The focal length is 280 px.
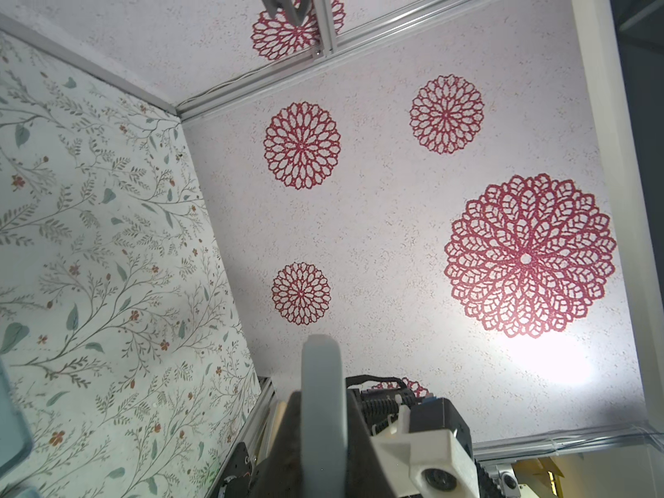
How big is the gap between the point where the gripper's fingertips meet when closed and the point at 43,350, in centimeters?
38.4

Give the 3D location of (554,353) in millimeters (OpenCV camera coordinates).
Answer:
(572, 251, 734)

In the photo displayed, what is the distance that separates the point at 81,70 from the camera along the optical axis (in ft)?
1.504

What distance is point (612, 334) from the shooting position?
71.2 cm

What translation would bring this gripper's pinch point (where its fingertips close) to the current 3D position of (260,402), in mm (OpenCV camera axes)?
(-183, 321, 624)

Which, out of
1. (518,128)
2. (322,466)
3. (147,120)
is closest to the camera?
(322,466)

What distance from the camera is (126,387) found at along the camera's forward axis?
1.261 ft

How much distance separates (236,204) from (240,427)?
51.2 centimetres

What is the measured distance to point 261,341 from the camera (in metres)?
0.818

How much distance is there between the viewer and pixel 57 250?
0.341m

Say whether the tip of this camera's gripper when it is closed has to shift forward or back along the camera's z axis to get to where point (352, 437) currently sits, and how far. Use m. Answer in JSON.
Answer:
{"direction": "back", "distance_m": 0.023}

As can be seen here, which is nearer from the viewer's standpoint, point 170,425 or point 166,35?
point 170,425

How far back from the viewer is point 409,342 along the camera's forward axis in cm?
77.1

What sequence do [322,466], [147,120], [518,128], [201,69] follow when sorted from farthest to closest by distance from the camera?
[518,128], [201,69], [147,120], [322,466]

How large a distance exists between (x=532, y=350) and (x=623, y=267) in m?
0.279

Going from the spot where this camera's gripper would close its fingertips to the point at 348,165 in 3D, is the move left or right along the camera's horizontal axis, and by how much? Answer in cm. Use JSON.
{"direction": "right", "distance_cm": 4.3}

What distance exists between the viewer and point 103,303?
1.251 feet

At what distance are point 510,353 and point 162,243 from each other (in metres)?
0.862

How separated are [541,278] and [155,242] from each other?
2.867 feet

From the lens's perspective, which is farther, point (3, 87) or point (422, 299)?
point (422, 299)

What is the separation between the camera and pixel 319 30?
0.623m

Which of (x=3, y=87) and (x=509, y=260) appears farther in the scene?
(x=509, y=260)

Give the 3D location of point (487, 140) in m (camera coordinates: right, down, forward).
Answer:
(0.373, -0.246, 0.678)

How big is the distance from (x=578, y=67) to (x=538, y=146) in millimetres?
172

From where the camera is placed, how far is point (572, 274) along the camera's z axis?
2.302 feet

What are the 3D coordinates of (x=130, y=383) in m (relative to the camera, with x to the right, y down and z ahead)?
(-0.287, 0.179, 0.393)

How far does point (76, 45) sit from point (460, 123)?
770 millimetres
